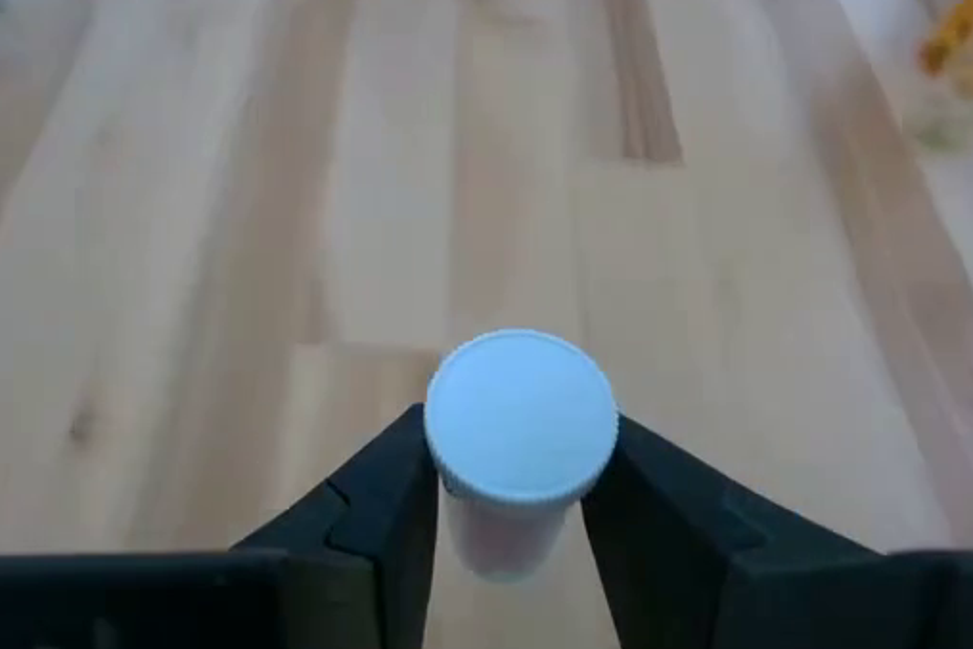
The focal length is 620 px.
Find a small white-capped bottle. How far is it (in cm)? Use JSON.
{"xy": [521, 418], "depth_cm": 8.4}
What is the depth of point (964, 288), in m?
0.205
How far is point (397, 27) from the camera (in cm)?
26.7
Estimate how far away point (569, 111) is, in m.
0.243
